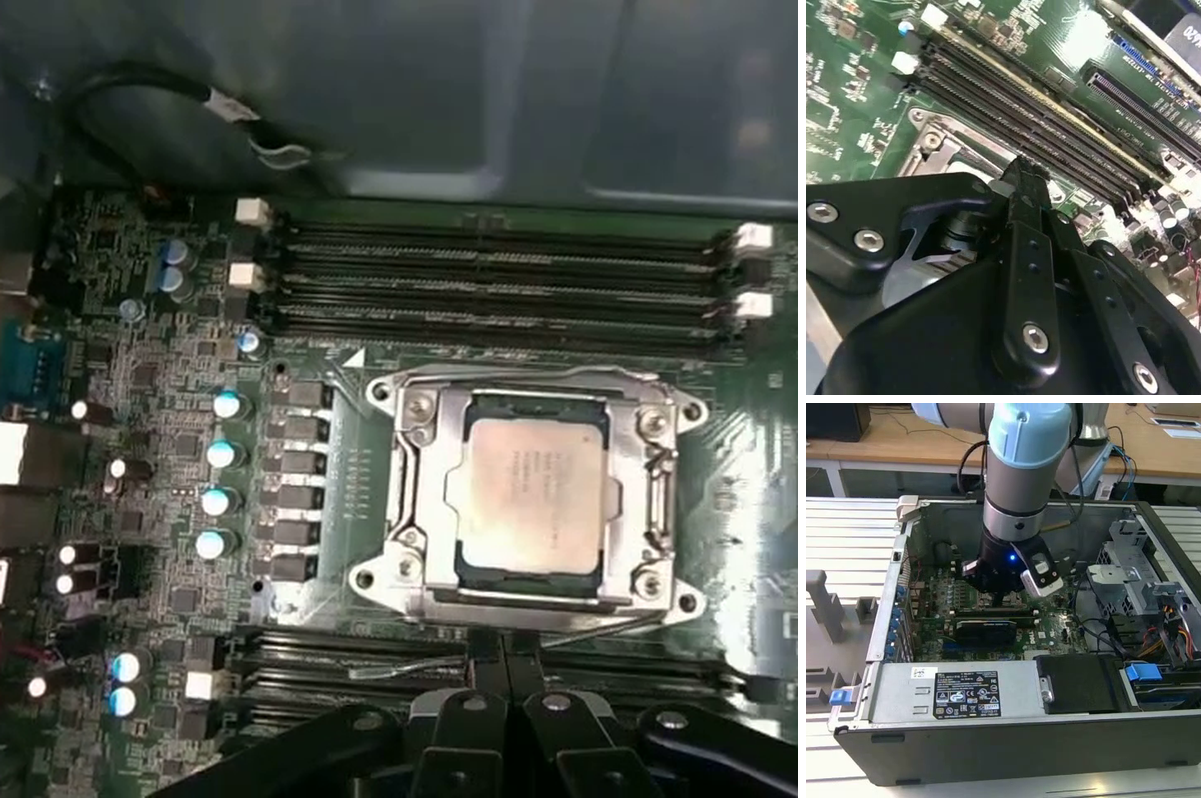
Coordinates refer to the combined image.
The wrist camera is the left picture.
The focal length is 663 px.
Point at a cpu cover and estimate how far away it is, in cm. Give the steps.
Position in the image: (521, 393)
Edge pixels: (388, 495), (676, 503)
Size in the image = sqrt((676 - 388)^2 + (503 - 495)^2) = 288 px
True size ≈ 8.3 cm
Distance = focal length * true size / size in the image = 663 * 8.3 / 288 = 19.1 cm
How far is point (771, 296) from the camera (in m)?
0.203
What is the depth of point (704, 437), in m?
0.198
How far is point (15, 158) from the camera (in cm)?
16.3
